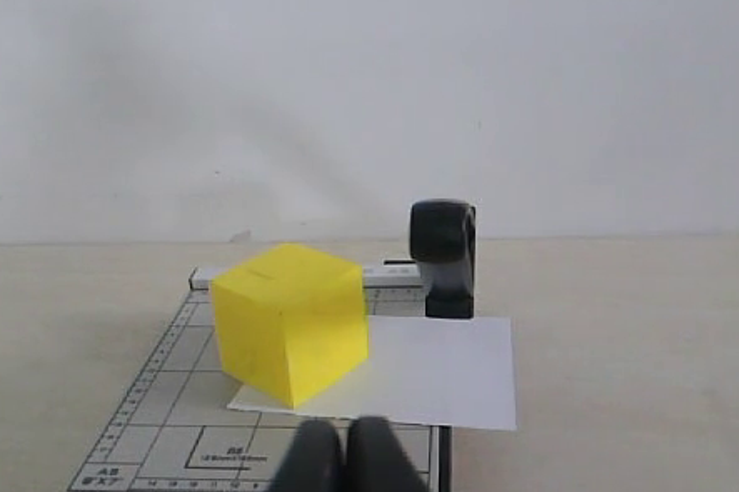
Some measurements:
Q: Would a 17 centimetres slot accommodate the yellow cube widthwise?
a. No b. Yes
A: b.
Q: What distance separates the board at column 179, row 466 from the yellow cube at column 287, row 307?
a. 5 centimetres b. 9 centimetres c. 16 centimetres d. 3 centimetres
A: b.
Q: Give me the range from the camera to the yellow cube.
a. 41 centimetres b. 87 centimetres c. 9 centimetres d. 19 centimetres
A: a.
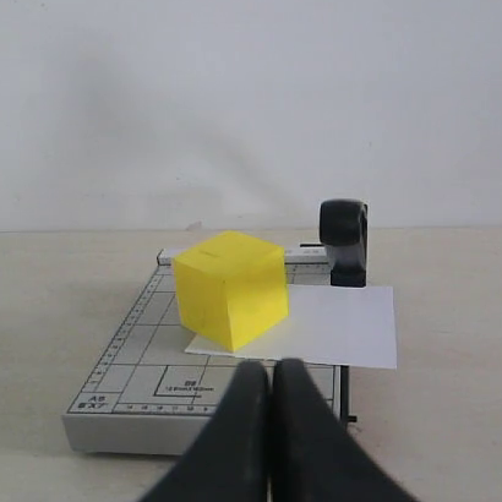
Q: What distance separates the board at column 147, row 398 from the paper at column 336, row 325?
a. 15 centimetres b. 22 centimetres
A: a.
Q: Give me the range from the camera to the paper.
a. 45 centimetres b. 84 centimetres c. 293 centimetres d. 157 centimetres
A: a.
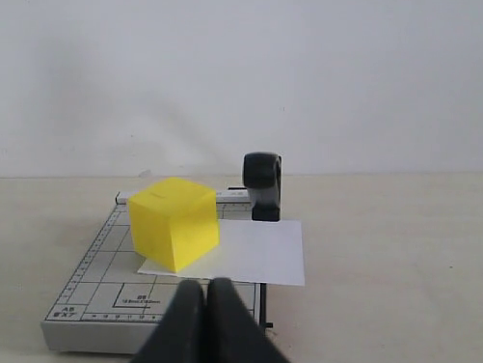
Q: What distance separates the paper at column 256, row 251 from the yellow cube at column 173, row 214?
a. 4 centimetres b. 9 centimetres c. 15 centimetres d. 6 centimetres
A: b.
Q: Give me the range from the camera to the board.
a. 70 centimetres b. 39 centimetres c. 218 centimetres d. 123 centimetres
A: b.
